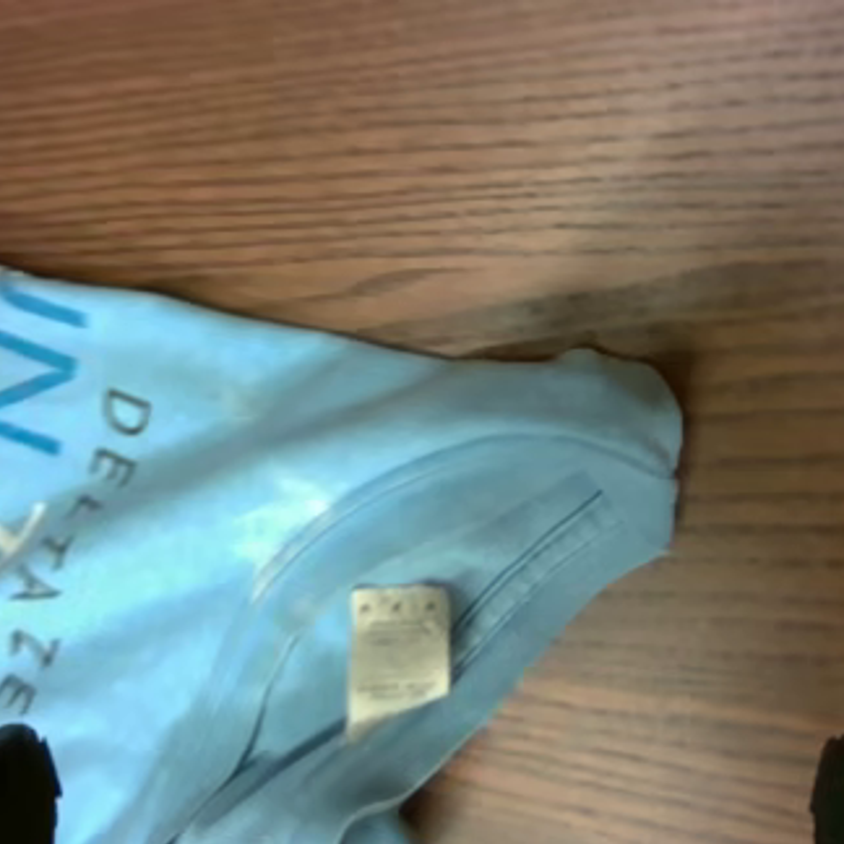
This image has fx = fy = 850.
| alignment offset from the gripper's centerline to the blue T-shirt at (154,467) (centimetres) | left by 8.3; down by 3.3 |
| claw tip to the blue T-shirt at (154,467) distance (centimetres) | 17.9 |
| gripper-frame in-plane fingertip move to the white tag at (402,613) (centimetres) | left by 0.9; down by 6.0 |
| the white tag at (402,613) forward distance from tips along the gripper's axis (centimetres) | 12.0 |
